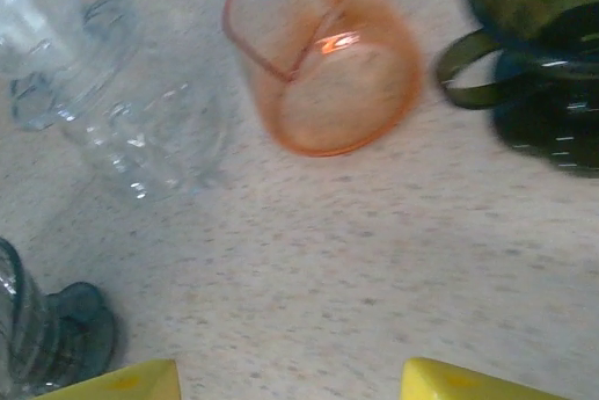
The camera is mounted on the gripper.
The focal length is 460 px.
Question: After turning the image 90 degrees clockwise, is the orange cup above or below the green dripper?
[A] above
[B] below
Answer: [A]

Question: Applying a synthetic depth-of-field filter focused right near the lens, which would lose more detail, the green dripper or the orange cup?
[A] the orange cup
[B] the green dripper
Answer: [A]

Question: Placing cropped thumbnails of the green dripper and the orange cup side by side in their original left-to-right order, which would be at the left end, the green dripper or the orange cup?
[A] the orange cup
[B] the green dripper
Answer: [A]

